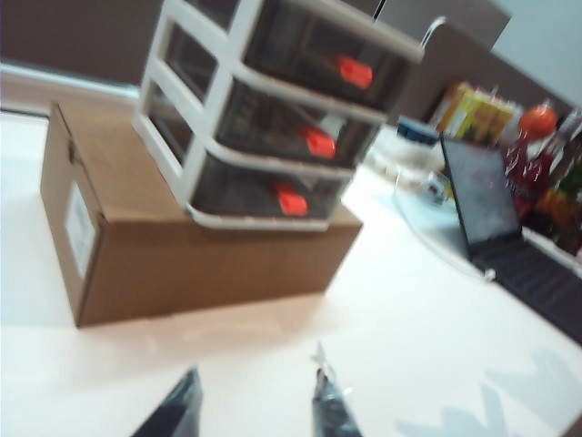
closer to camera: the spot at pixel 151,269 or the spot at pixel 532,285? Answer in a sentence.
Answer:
The spot at pixel 151,269 is nearer the lens.
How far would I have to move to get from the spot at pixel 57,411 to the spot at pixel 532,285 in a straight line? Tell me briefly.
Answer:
roughly 26.4 in
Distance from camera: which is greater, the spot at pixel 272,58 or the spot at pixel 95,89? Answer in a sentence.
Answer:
The spot at pixel 95,89 is the more distant one.
